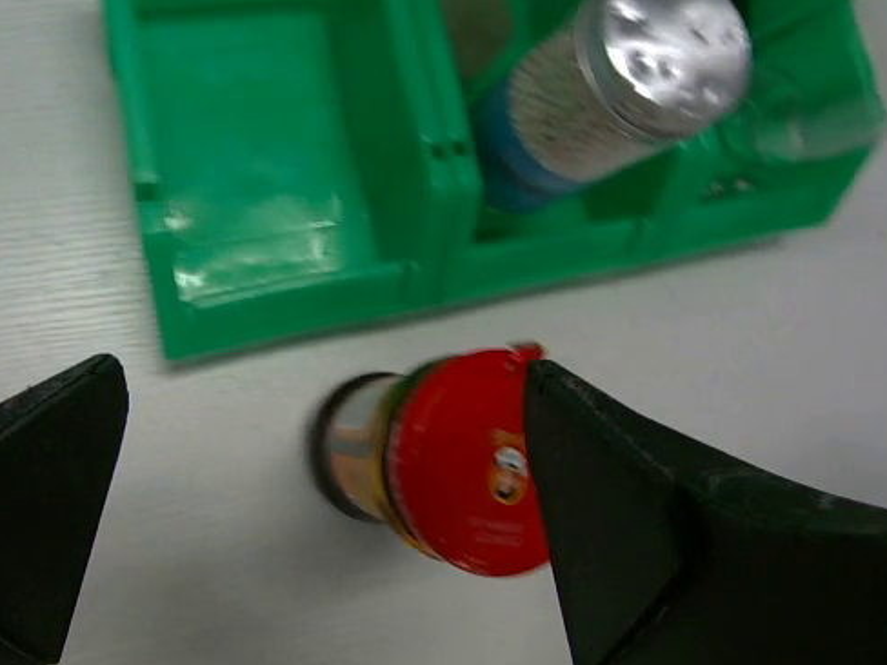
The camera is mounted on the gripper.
Tell the distance of the fingers tips to the green tray at (306, 173).
=> 21.2 centimeters
How far sideways must you move the gripper to be aligned with the red lid at (458, 464)?
=> right 3.7 centimeters
By how much should the gripper move forward to bring its tips level with the red lid at (458, 464)?
=> 0.9 centimeters
